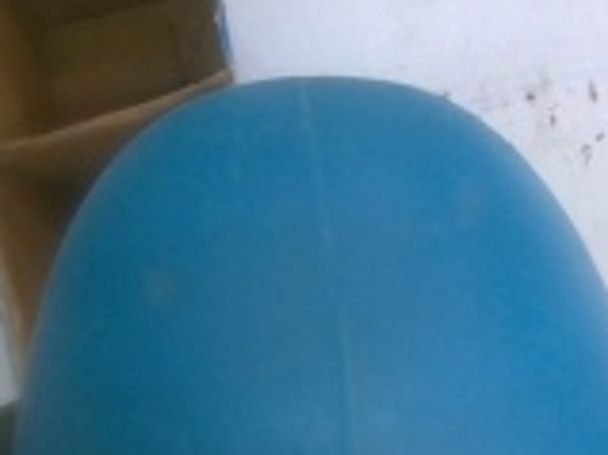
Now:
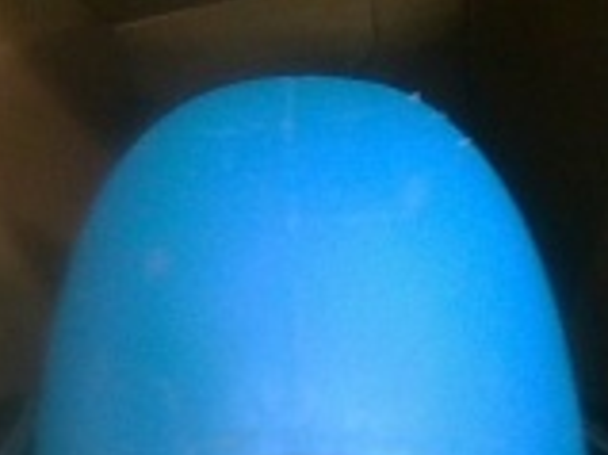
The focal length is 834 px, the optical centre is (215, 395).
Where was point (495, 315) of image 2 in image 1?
moved
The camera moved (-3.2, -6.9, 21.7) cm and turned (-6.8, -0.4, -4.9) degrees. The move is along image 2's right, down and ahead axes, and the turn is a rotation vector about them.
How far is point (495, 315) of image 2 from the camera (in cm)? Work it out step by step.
In image 1: it moved, so can't triangulate
Depth ≈ 7.9 cm
